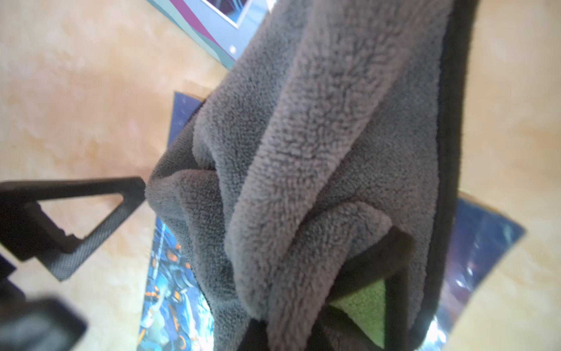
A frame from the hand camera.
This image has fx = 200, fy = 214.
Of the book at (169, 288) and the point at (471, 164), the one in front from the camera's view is the point at (471, 164).
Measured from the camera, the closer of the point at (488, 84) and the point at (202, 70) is the point at (488, 84).
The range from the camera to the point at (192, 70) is 13.1 cm.
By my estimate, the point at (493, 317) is 10.4 cm from the camera.
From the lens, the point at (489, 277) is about 10.2 cm away.
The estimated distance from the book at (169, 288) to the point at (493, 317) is 21.2 cm.
